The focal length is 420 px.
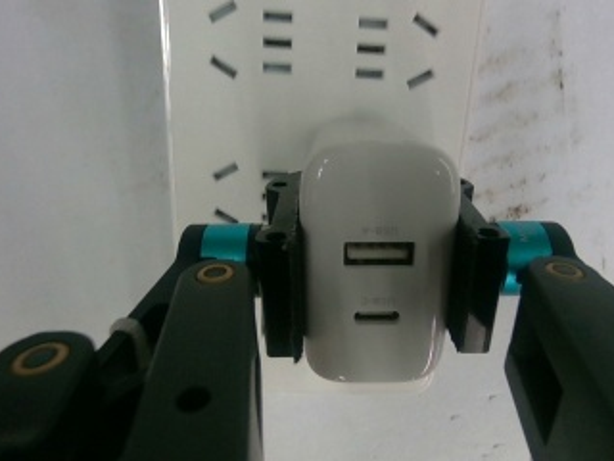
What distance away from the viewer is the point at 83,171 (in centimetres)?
15.2

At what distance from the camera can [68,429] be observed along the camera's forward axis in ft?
0.149

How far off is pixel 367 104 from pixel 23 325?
6.19 inches

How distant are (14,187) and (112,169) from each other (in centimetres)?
3.6

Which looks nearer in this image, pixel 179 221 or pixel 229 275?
pixel 229 275

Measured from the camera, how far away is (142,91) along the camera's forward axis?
0.470 feet

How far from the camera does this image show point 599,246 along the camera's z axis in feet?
0.526

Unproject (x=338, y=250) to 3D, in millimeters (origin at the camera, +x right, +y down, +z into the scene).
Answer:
(5, 3, 69)

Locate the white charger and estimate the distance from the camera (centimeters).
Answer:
[378, 260], 6.9 centimeters

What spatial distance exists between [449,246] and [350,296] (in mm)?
19

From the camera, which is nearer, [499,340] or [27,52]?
[27,52]

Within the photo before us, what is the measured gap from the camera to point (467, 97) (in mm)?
115

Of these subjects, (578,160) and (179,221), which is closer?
(179,221)

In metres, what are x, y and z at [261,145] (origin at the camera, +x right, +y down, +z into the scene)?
(-0.013, -0.024, 0.120)

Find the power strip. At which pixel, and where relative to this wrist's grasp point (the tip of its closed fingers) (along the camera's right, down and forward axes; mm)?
(319, 87), offset (-12, -46, 3)

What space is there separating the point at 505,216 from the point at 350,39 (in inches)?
3.60

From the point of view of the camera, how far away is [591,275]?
0.064 meters

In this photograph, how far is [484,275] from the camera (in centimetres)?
6.8

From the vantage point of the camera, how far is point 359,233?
6.8cm
